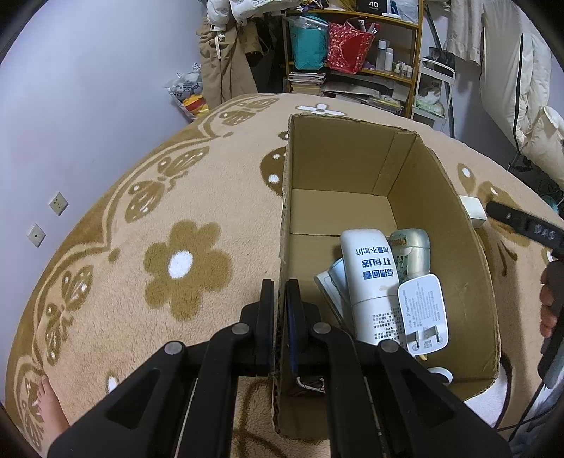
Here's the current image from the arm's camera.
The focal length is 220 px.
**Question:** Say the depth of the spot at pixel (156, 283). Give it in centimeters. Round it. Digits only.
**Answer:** 21

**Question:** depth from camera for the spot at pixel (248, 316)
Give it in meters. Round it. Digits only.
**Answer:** 0.09

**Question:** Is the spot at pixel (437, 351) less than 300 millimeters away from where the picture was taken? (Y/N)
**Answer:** Y.

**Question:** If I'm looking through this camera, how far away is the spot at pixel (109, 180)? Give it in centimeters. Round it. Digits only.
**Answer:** 85

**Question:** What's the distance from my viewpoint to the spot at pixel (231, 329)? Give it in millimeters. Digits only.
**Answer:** 78

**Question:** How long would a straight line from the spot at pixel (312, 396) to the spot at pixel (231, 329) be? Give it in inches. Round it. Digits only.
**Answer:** 5

